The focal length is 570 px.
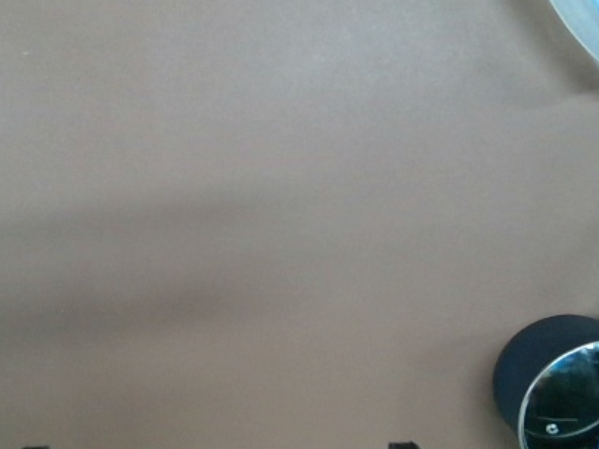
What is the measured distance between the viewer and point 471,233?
2.055 feet

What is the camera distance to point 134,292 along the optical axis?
24.51 inches

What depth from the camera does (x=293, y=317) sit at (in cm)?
63.7

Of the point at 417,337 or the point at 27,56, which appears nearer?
the point at 27,56

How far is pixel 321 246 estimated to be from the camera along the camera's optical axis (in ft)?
2.04

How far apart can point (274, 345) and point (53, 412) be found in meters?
0.28

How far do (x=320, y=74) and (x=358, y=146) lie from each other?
0.08 m

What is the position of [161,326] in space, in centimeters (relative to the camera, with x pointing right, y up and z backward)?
(-15.7, -11.5, -63.2)

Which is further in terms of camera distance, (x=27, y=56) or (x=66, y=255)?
(x=66, y=255)

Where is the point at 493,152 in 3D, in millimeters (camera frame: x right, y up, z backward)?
(201, 75, -610)

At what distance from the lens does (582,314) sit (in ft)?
2.14

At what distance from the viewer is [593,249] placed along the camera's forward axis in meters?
0.64

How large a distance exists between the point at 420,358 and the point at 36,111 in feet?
1.64

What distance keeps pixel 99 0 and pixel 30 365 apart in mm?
410

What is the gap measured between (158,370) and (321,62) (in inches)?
15.12

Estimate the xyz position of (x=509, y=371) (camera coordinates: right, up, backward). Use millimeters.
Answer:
(227, -160, -626)

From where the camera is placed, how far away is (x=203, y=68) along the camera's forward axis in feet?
1.90

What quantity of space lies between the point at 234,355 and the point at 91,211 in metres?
0.23

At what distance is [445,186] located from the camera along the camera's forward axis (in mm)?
615

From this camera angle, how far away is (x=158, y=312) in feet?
2.06
